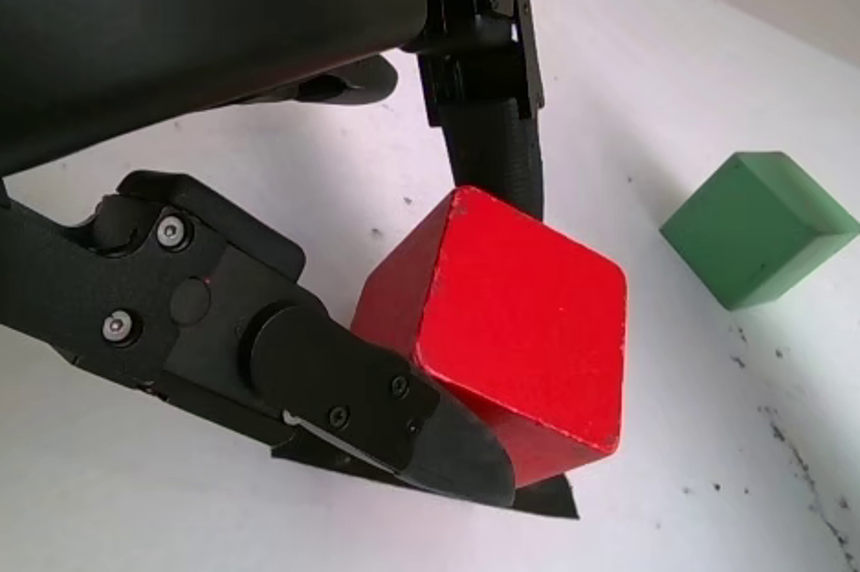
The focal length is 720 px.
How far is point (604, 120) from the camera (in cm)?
36.5
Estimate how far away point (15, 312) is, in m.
0.075
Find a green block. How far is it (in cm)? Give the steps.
Location: (754, 230)
Opposite edges: (705, 284), (811, 178)
Apparent size = √((811 − 705)² + (284 − 178)²) = 150 px
Real size ≈ 6.2 cm
Depth = focal length × real size ÷ apparent size = 720 × 6.2 ÷ 150 = 29.8 cm
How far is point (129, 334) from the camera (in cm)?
8.3
